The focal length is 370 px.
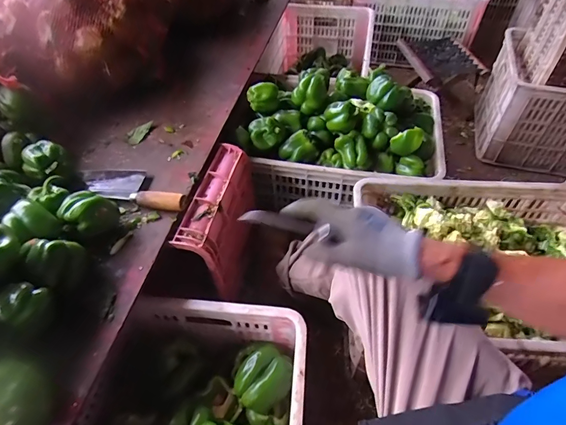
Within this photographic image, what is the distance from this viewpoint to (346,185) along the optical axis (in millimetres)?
849

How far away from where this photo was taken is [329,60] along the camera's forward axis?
4.852ft

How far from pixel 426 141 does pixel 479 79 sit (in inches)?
29.49

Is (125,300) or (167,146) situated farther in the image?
(167,146)

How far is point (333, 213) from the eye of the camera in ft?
1.348

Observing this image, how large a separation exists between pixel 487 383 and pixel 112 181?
2.267ft

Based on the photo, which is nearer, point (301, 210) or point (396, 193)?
point (301, 210)

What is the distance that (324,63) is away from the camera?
1465 millimetres

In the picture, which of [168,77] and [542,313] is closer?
[542,313]

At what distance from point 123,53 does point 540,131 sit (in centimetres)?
117.8

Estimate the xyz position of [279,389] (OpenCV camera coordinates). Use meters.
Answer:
(-0.005, 0.291, 0.603)

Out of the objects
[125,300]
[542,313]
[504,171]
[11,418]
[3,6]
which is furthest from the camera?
[504,171]

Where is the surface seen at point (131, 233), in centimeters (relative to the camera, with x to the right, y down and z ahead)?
(-26.3, 3.7, 63.6)

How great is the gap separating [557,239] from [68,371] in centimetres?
93.5

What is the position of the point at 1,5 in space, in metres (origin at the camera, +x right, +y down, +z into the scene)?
(-0.568, -0.416, 0.738)

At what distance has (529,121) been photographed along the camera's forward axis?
1.102 metres

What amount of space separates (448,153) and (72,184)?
1120 millimetres

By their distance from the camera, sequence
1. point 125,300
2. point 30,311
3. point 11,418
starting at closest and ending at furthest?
point 11,418 → point 30,311 → point 125,300

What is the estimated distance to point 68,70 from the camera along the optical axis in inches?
30.03

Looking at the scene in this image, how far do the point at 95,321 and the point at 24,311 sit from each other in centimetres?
9.4

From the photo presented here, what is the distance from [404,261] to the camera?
1.235 ft

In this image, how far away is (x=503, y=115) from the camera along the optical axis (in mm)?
1100

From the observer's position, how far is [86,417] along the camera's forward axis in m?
0.592
